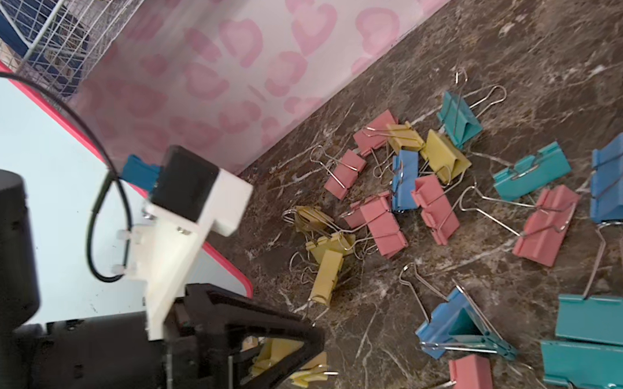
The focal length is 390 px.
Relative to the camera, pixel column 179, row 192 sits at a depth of 20 cm.
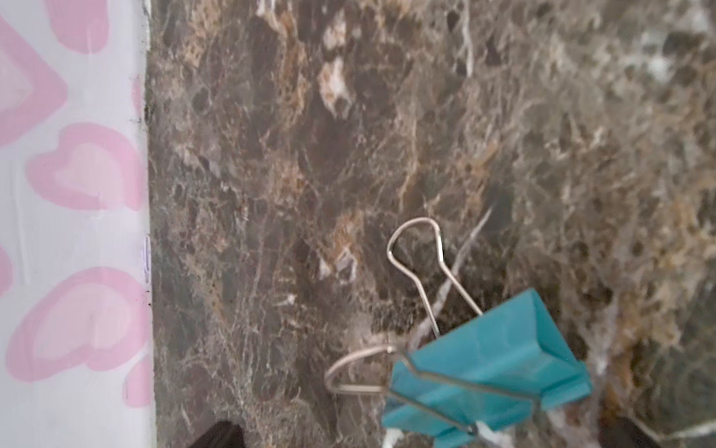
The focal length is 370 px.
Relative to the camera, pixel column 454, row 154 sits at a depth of 10 cm.
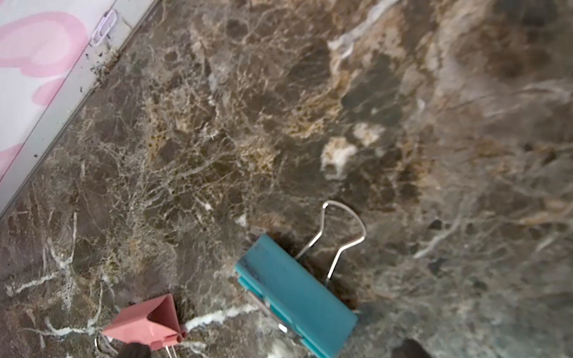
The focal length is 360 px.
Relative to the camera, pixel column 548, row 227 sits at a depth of 12 cm.
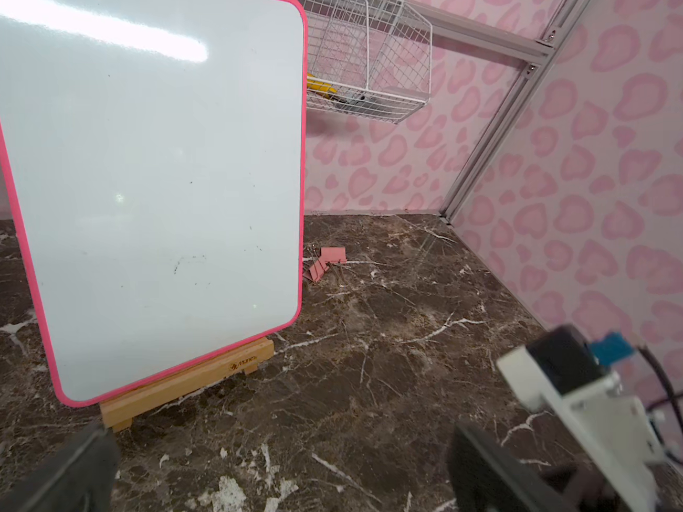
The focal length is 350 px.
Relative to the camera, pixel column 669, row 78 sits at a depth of 64 cm.
